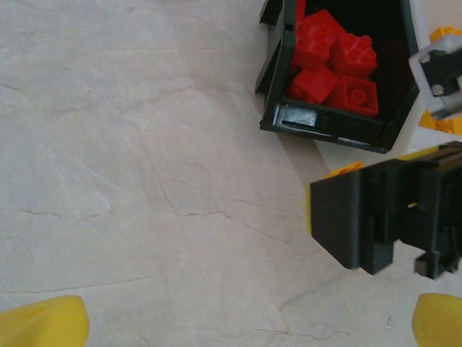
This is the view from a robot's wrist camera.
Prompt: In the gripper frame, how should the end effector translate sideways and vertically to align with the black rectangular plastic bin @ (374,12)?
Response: Right by 5.1 in and up by 3.5 in.

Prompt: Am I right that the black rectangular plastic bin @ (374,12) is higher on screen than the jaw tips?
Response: Yes.

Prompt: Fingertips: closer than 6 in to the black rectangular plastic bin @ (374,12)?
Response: No.

